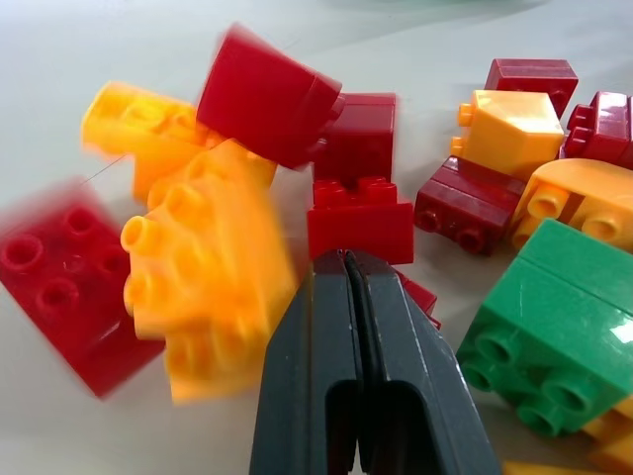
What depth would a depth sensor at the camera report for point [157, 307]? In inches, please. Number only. 3.3
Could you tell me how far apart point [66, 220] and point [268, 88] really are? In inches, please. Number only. 2.7
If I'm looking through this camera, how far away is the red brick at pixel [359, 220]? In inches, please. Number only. 4.5
